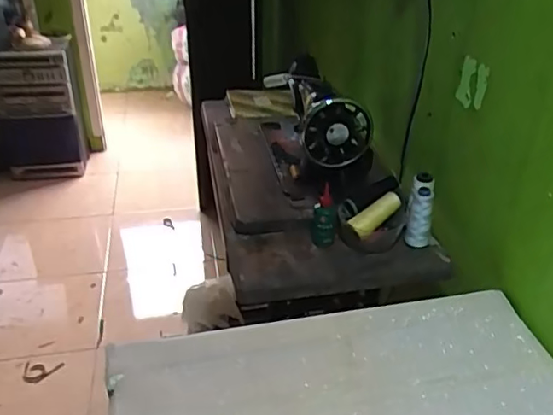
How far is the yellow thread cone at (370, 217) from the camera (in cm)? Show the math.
Edge pixels: (354, 231), (400, 198)
Actual size ≈ 10.4 cm
Size in pixels = √((400 - 354)² + (231 - 198)²) = 57 px
Focal length ≈ 560 px
Depth = focal length · actual size / size in pixels = 560 · 10.4 / 57 = 102.2 cm
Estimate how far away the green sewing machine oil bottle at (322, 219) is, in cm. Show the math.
Edge pixels: (326, 182), (323, 247)
Actual size ≈ 12.1 cm
Size in pixels = √((326 - 323)² + (247 - 182)²) = 65 px
Depth = focal length · actual size / size in pixels = 560 · 12.1 / 65 = 104.2 cm
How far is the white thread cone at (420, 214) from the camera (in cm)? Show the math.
Edge pixels: (422, 172), (416, 248)
Actual size ≈ 14.0 cm
Size in pixels = √((422 - 416)² + (248 - 172)²) = 76 px
Depth = focal length · actual size / size in pixels = 560 · 14.0 / 76 = 103.2 cm
